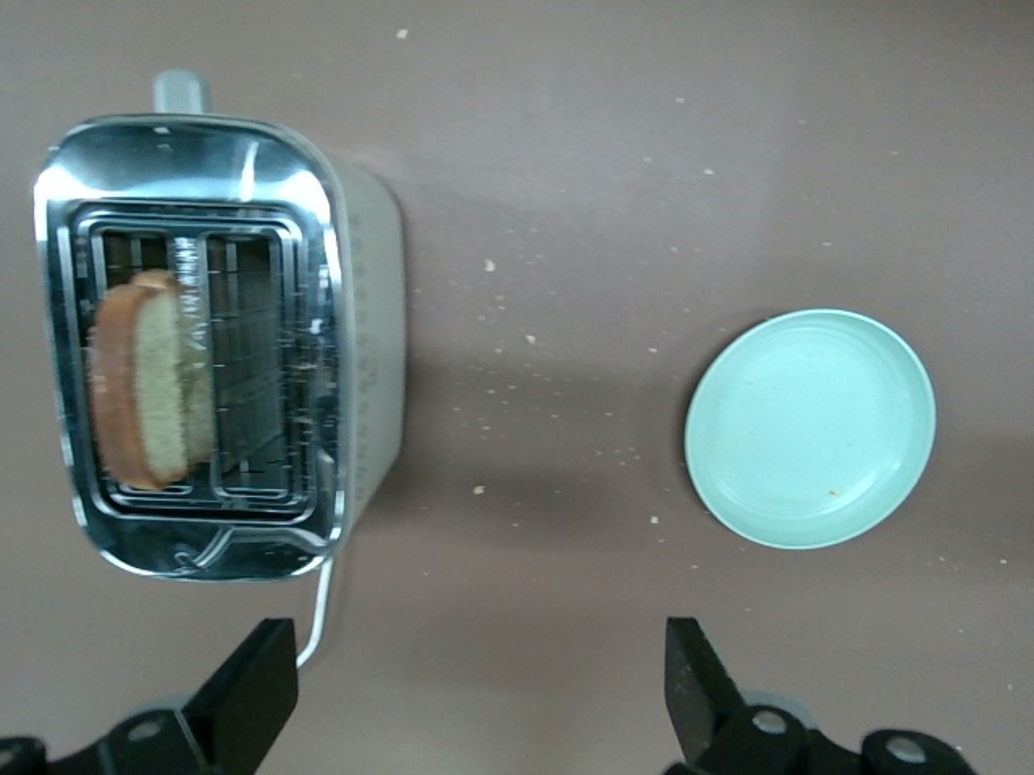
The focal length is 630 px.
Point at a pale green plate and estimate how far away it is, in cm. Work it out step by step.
Location: (813, 418)
Opposite edges: (687, 429), (934, 429)
Apparent size = 934 − 687 = 247 px
Actual size ≈ 19.9 cm
Depth = focal length × actual size / apparent size = 630 × 19.9 / 247 = 50.8 cm
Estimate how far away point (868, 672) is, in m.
0.570
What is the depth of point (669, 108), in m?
0.464
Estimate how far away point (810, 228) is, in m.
0.482
